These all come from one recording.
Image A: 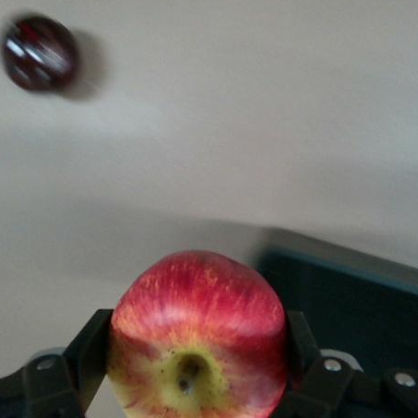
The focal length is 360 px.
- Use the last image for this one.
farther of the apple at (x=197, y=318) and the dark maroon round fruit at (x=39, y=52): The dark maroon round fruit.
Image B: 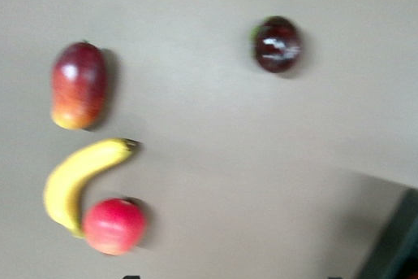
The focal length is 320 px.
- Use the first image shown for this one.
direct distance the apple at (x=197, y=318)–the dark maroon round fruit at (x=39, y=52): 0.247 m.
